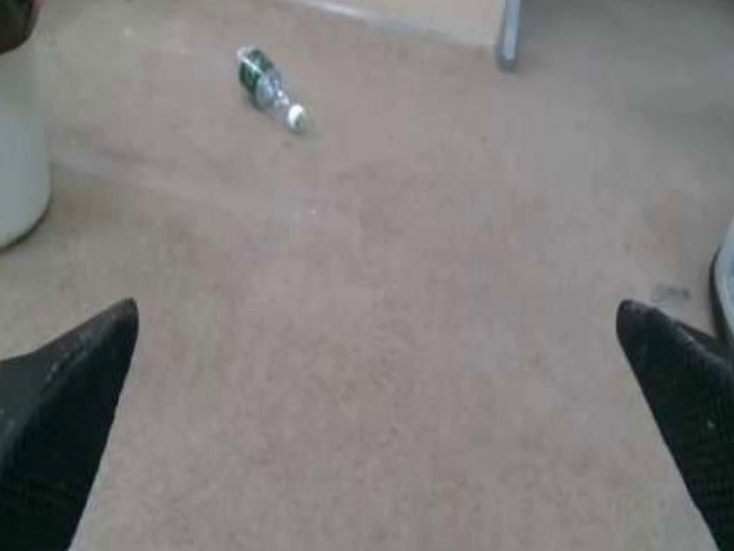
> Looking at this photo, what's the depth of the point at 318,189? Roughly is fine.
That's 82 cm.
> what is distance of the point at 408,33 to the camera
Roughly is fine.
That's 144 cm.
> What's the camera's distance to the point at 299,389? Roughly is fine.
54 cm.
> Work out how far the point at 501,175 is from the camera's viewpoint. Roughly is fine.
The point at 501,175 sits about 96 cm away.
> please estimate depth for the point at 251,161
Roughly is fine.
The camera is 84 cm from the point at 251,161.
> Judging from the image, how far is the point at 318,189 from the point at 299,389? Roughly is fine.
33 cm or so.
> What's the z-distance of the point at 367,457 from the camera? Roughly is fine.
It's roughly 50 cm from the lens.
> Camera distance of the point at 417,361? Roughly is fine.
Somewhere near 60 cm.
